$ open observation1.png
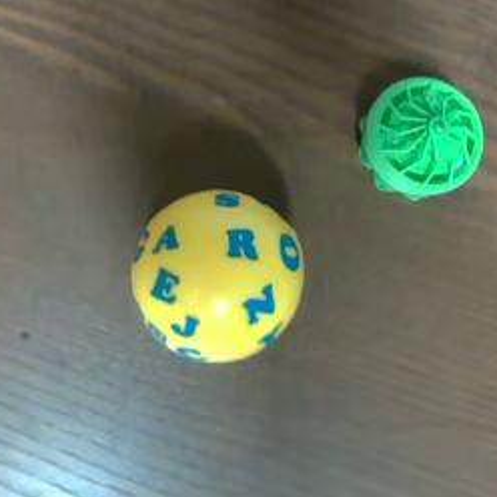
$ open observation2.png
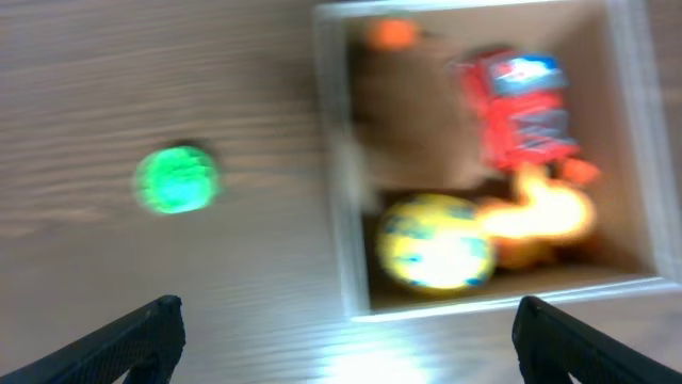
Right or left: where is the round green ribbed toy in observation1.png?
right
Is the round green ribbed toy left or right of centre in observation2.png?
left
